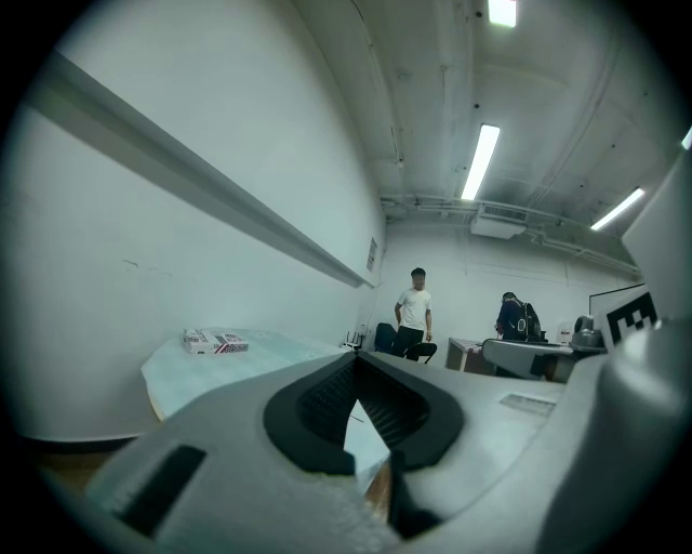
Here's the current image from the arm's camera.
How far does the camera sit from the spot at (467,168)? about 1.863 m
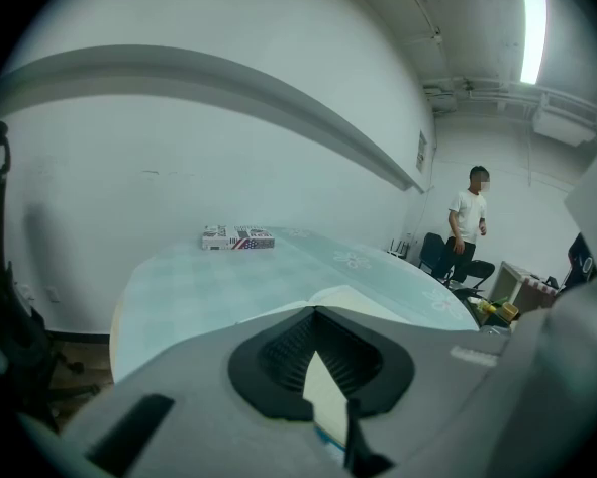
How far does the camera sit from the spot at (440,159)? about 1.847 m
